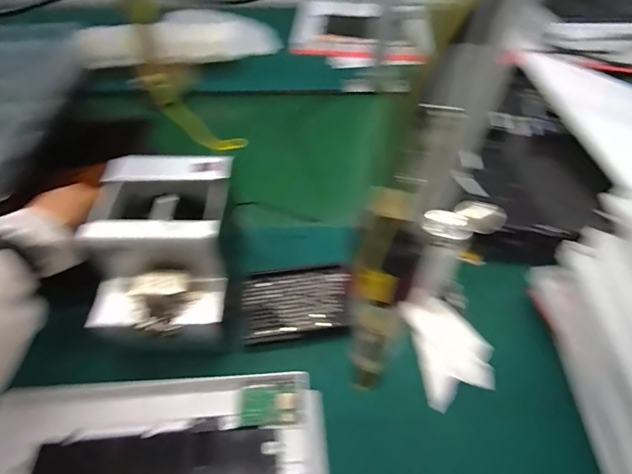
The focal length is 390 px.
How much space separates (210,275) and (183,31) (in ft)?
2.43

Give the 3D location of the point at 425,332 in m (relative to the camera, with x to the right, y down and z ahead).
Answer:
(0.127, 0.111, 0.452)

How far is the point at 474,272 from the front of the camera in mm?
500

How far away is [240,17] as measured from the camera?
0.98 m

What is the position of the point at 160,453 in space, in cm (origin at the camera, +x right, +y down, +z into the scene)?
(-22.5, 31.2, 56.0)

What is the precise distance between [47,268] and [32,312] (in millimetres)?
59

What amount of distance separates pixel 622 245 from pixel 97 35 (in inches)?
38.02

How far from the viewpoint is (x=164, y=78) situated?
0.79 m

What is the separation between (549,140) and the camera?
67.1cm

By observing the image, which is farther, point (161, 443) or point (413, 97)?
point (413, 97)

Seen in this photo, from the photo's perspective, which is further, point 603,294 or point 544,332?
point 544,332

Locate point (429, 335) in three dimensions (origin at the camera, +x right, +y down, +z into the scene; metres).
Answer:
(0.131, 0.115, 0.450)

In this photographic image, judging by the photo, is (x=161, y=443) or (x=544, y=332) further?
(x=161, y=443)

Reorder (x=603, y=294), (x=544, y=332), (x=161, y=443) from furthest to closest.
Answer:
(x=161, y=443) > (x=544, y=332) > (x=603, y=294)

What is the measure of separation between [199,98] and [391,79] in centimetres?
39.6

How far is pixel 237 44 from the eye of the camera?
987 mm

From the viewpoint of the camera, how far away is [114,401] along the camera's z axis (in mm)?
405

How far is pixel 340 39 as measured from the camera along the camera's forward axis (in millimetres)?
834

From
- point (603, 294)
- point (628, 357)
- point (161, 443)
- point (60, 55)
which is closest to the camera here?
point (628, 357)

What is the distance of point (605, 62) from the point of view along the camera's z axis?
0.89m

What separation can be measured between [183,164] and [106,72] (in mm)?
550

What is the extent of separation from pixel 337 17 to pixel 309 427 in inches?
30.70

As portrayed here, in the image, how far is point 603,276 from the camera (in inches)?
15.70
